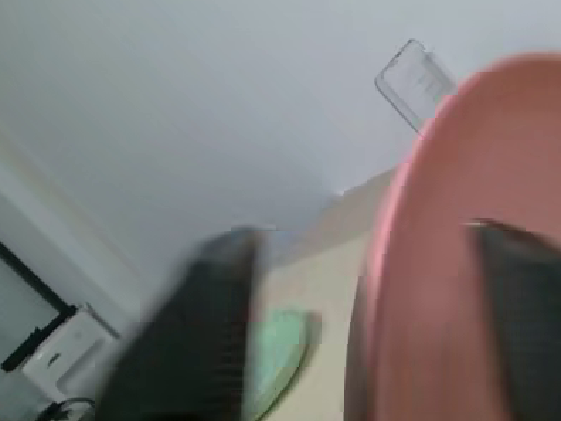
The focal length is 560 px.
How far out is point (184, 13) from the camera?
92.1 cm

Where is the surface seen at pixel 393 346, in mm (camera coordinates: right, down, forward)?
(17, 21, 85)

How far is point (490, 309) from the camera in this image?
3.19 inches

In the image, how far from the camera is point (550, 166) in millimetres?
147

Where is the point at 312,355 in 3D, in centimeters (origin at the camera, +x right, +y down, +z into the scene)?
(3.4, 15.3, 59.1)

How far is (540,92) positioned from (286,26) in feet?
2.426

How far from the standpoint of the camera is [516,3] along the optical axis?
2.121ft

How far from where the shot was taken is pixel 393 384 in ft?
0.273

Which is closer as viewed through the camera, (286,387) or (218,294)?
(218,294)

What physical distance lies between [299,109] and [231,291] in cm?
87.1

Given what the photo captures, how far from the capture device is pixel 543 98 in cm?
14.4

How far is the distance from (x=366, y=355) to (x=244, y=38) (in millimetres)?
863

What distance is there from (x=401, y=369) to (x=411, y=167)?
0.035 metres

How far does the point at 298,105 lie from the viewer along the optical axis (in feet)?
3.038

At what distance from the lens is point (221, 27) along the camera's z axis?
90.0 centimetres

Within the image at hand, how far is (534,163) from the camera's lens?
0.470 feet

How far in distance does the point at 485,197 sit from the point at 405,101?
661mm

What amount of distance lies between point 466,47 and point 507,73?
2.103 feet

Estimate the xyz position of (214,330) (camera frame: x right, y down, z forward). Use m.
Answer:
(-0.008, 0.015, 0.072)
